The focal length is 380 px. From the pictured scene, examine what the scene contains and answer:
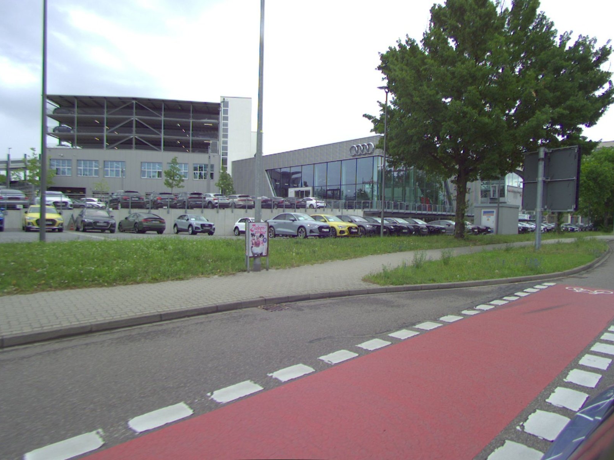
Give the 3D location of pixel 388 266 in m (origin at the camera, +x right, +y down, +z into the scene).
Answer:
(2.49, 1.07, 11.97)

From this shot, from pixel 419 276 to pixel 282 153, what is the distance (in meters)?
54.6

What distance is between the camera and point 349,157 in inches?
2047

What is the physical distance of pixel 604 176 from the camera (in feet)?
116

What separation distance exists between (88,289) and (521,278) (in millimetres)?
10667

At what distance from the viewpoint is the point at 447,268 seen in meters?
11.3

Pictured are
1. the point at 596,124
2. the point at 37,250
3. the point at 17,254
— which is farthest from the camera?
the point at 596,124

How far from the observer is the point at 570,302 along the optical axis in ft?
25.5

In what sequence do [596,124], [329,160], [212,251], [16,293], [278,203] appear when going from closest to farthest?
[16,293], [212,251], [596,124], [278,203], [329,160]

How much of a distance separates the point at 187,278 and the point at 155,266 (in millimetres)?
913

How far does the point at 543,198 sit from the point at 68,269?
18.8m

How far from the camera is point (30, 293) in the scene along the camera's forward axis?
21.0ft

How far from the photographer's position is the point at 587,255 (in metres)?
16.8

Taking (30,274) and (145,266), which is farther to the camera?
(145,266)

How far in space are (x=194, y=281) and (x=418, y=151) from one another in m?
18.9

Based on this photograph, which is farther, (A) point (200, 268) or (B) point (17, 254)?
(A) point (200, 268)

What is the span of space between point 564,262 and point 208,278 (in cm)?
1194

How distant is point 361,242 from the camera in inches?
707

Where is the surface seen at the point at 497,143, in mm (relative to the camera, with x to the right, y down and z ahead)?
(9060, -3965, 18809)

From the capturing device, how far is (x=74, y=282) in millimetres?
7151

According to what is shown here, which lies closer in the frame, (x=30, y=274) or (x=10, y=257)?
(x=30, y=274)

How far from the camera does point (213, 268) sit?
31.6 ft

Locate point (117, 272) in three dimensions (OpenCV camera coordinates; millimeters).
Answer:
(-4070, 873, 7918)
